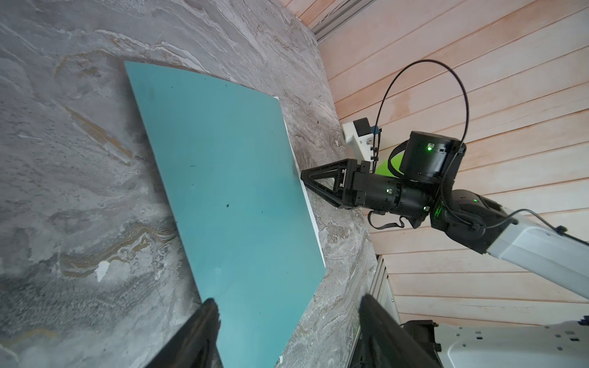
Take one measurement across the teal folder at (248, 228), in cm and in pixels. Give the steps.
Actual size ≈ 33.3 cm
Edge pixels: (198, 73), (286, 344)
Size in the image = √((286 - 198)² + (344 - 73)²) = 285 px
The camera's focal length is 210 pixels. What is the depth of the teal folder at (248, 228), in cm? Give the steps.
Depth = focal length · actual size / size in the image = 210 · 33.3 / 285 = 24.5 cm
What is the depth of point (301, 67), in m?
0.49
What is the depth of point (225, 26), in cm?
30.7
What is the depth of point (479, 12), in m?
0.49
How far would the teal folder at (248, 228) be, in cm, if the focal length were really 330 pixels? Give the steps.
Depth = focal length · actual size / size in the image = 330 · 33.3 / 285 = 38.6 cm
